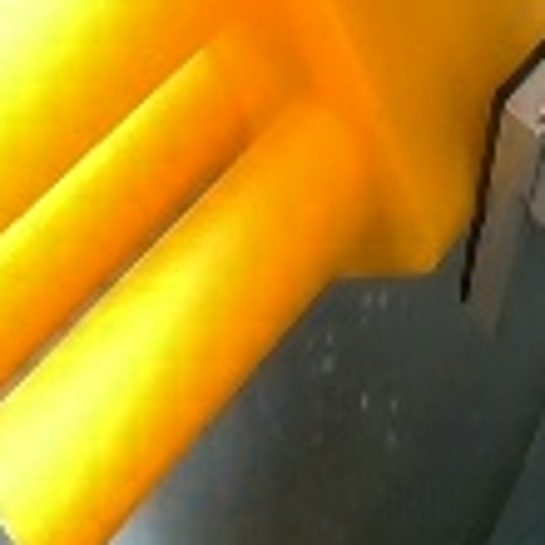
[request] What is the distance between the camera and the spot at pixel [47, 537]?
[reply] 10.2cm.
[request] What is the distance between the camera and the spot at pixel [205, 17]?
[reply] 11.0cm.
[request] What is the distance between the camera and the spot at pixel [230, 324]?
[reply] 11.2cm.
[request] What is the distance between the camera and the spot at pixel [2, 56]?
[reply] 9.8cm.
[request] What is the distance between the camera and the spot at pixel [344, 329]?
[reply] 21.0cm.
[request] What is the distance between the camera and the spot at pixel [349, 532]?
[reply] 18.4cm.
